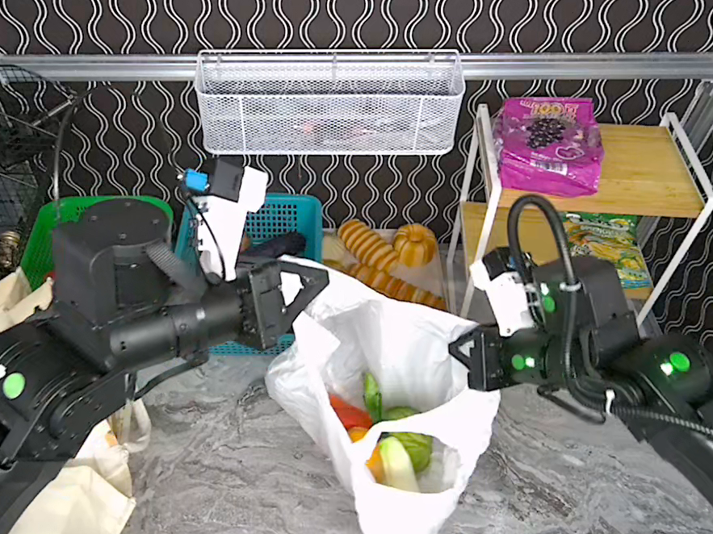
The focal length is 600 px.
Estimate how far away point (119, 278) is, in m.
0.378
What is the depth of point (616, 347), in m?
0.523
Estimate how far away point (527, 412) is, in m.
0.999
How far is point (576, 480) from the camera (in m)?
0.921
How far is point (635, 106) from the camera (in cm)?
102.7
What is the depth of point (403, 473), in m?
0.790
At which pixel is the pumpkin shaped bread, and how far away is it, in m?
(416, 244), 1.180 m
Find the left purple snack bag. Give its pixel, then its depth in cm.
(554, 148), 81.6 cm
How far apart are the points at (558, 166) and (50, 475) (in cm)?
70.3
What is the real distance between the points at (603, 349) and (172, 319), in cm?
36.2
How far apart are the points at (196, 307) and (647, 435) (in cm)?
37.0
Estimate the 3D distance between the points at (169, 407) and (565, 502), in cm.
63.6
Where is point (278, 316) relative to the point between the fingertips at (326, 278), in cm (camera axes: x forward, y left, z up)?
-4.0, 4.0, -3.3
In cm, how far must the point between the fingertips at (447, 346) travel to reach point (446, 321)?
7.1
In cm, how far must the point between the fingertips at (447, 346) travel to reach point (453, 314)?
7.7
